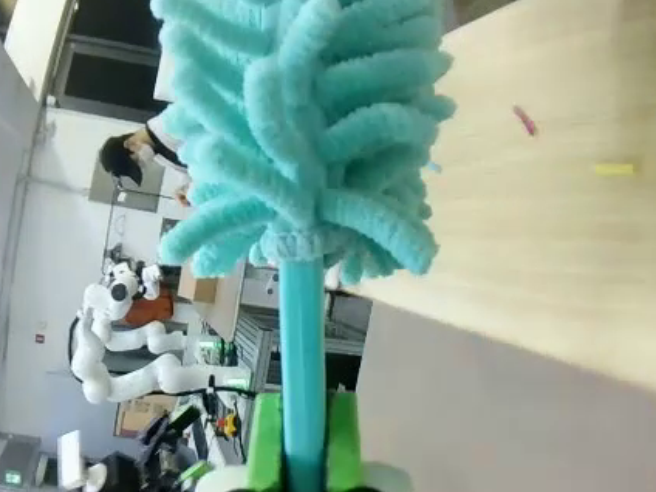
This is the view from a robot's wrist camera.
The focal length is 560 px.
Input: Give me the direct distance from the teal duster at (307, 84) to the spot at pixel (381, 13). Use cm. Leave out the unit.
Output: 2.2
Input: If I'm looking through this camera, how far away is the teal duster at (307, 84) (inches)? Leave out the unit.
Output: 4.2
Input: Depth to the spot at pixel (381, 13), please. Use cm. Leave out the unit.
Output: 10.8
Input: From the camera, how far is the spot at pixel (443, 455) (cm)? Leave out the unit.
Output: 83.1
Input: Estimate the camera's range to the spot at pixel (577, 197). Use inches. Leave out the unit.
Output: 9.6
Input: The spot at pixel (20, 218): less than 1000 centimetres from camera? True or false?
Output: true
